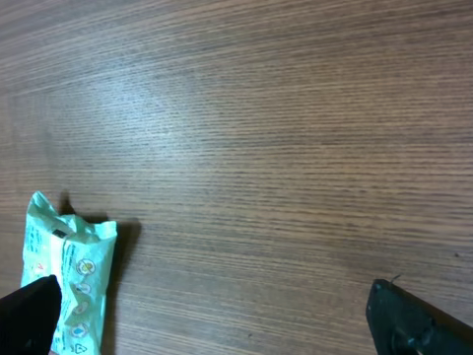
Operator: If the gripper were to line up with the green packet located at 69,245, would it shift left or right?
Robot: left
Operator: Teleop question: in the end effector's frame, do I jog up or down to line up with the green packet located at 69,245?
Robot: down
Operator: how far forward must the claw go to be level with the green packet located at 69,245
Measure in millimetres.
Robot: 102
